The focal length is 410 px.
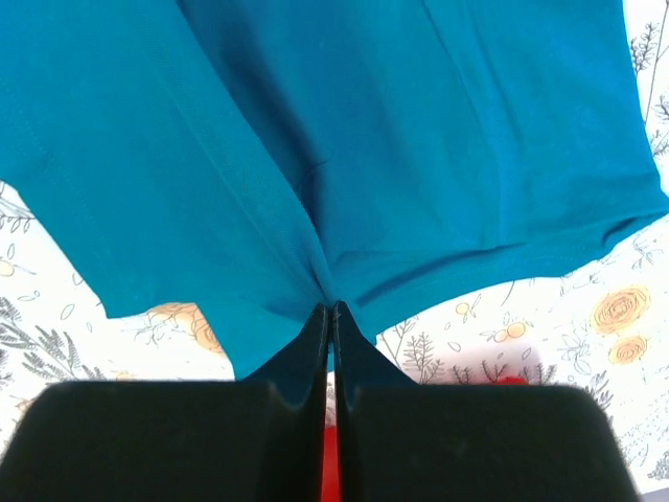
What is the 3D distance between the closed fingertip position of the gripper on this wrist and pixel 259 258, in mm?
48

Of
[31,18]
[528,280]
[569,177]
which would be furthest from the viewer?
[528,280]

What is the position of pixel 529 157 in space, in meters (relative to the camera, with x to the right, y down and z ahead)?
(0.090, -0.046, 0.189)

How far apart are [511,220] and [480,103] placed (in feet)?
0.200

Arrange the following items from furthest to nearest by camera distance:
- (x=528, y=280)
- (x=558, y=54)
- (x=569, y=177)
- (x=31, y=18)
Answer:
(x=528, y=280)
(x=569, y=177)
(x=558, y=54)
(x=31, y=18)

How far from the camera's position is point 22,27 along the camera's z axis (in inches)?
5.53

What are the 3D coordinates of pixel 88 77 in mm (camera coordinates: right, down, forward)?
(-90, -65, 148)

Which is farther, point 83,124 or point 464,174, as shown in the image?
point 464,174

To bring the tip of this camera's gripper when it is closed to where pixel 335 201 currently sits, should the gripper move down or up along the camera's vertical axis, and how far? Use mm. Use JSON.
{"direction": "up", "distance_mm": 44}

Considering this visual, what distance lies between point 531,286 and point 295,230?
0.151 m

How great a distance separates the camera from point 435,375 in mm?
265

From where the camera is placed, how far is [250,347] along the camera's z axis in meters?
0.229

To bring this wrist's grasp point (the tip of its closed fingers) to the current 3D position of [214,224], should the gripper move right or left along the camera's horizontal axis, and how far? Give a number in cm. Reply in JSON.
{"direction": "left", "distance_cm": 5.0}

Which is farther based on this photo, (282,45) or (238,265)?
(238,265)

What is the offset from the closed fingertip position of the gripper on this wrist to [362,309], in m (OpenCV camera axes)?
(0.016, 0.010, 0.074)

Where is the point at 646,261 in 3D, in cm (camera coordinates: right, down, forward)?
(17.9, 0.4, 23.4)

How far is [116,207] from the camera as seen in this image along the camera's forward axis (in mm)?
175

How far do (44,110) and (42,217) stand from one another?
49mm

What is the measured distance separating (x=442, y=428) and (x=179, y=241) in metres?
0.170

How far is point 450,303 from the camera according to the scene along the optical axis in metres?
0.235

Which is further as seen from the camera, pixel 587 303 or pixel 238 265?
pixel 587 303

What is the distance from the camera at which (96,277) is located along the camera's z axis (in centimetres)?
19.9

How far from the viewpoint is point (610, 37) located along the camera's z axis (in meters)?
0.165

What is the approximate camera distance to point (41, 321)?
21.5cm

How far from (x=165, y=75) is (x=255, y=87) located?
0.111 ft

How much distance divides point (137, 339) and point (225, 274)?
7.8cm

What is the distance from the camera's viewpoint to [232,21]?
150mm
